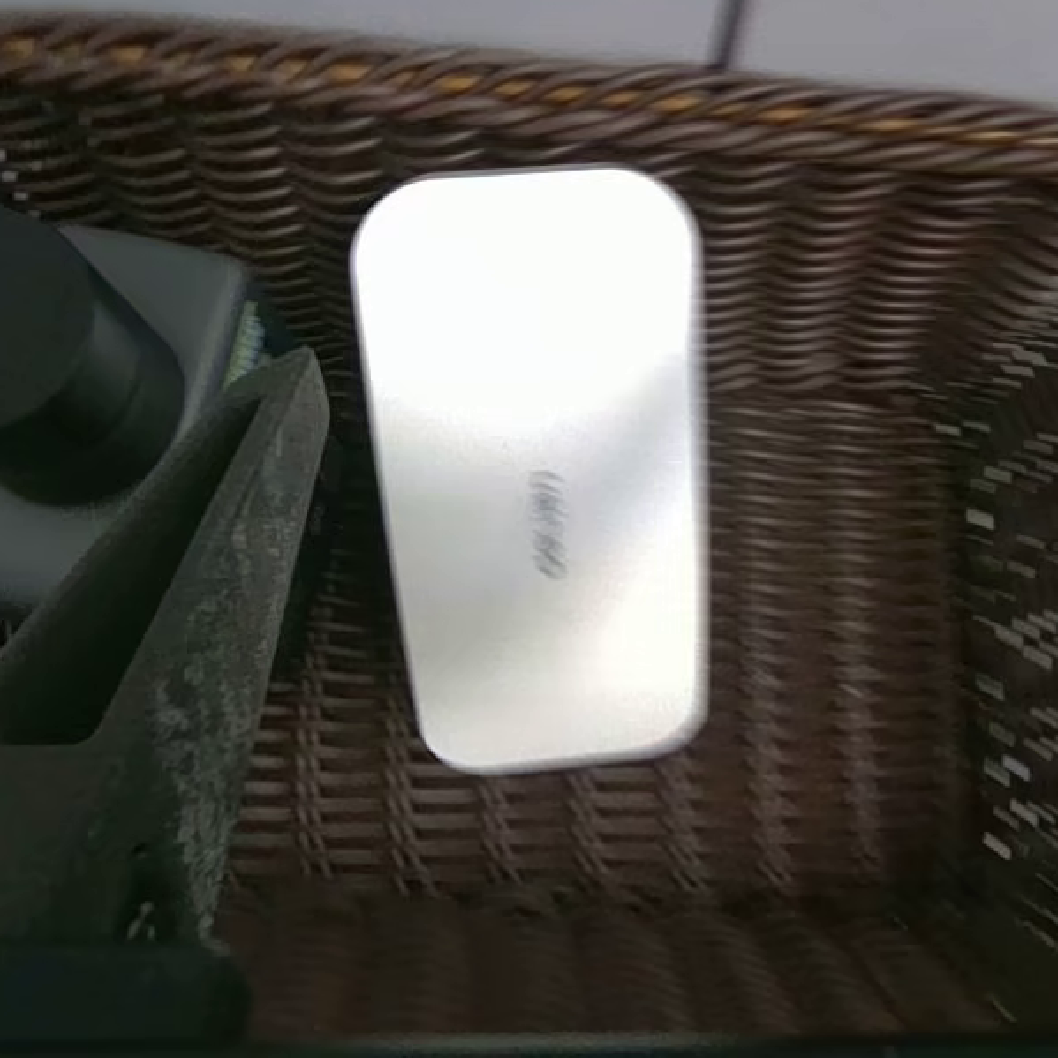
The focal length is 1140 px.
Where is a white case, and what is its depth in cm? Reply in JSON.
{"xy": [523, 265], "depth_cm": 20.7}
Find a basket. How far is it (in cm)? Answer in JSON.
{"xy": [963, 839], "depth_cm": 27.6}
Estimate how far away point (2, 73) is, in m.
0.21
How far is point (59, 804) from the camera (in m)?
0.07
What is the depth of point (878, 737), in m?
0.28
